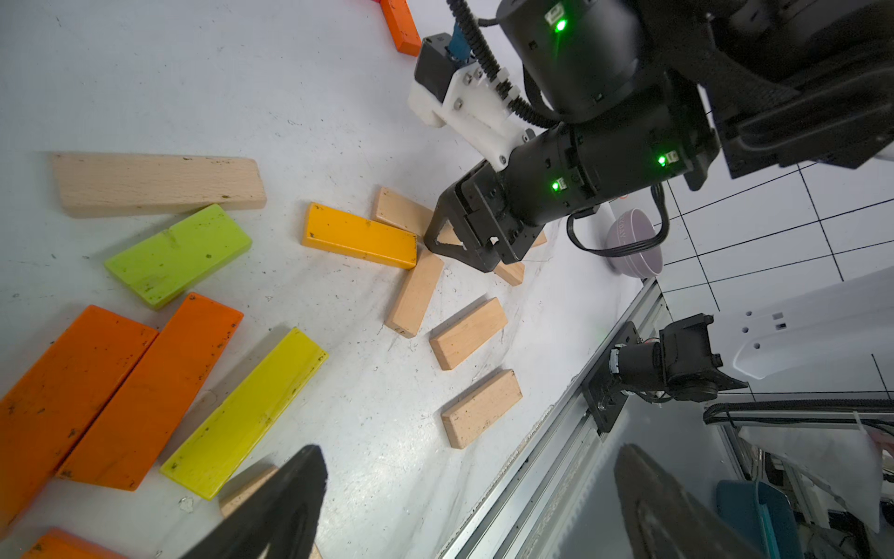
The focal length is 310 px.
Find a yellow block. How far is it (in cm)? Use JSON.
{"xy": [242, 416], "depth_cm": 17.7}
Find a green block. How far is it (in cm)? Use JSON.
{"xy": [179, 254], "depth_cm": 17.7}
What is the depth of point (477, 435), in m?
0.28
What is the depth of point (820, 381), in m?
0.55
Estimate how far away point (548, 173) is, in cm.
20.1
